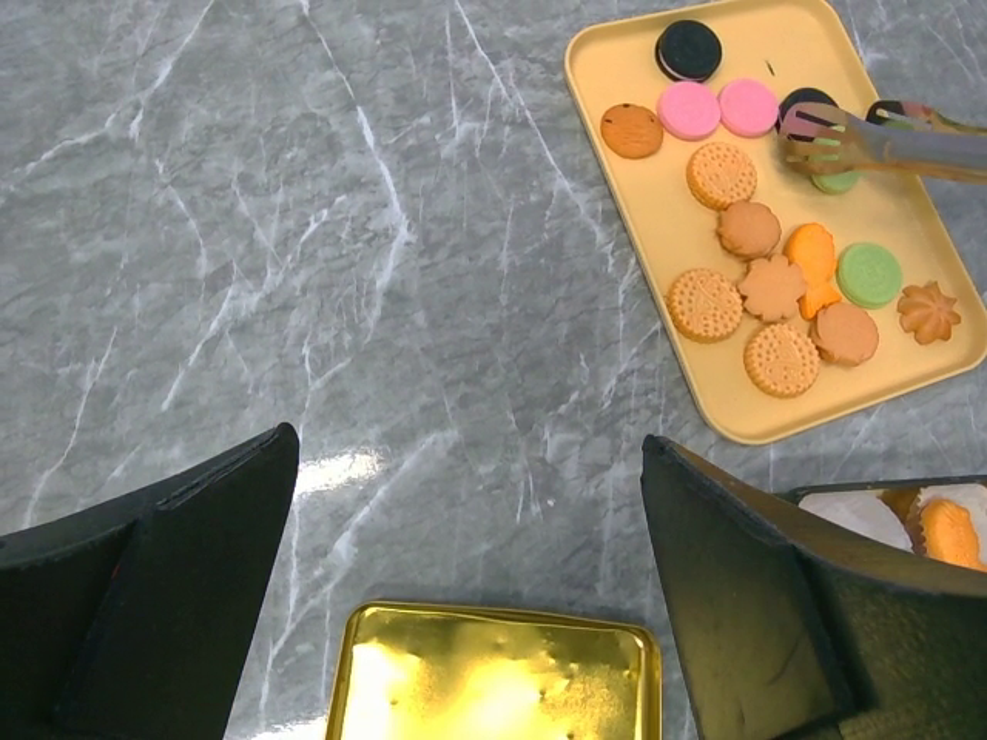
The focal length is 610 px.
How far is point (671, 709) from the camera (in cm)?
33.9
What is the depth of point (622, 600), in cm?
34.9
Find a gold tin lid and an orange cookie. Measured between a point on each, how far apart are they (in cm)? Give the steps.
Gold tin lid: at (426, 671), depth: about 32.7 cm
Orange cookie: at (704, 299), depth: about 38.2 cm
Gap in the image plane: about 27.0 cm
Depth gap = 38.2 - 32.7 = 5.5 cm
Straight-line distance = sqrt(gap in the image plane^2 + depth gap^2) = sqrt(27.0^2 + 5.5^2) = 27.6 cm
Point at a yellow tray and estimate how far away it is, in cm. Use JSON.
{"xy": [796, 39], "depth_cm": 45.1}
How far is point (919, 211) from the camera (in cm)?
42.5
